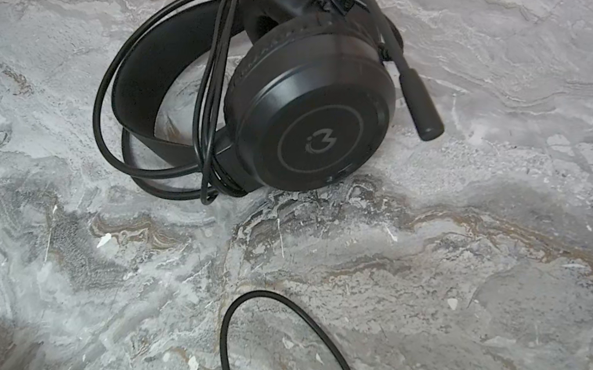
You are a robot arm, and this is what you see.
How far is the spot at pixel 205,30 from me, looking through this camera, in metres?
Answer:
0.322 metres
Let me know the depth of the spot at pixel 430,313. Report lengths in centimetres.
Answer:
22.2 centimetres
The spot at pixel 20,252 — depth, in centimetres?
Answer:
28.7 centimetres
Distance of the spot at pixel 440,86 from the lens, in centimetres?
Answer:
29.9 centimetres
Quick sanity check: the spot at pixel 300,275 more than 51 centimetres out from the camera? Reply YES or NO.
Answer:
NO
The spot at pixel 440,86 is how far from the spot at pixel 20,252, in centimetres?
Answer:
34.3 centimetres
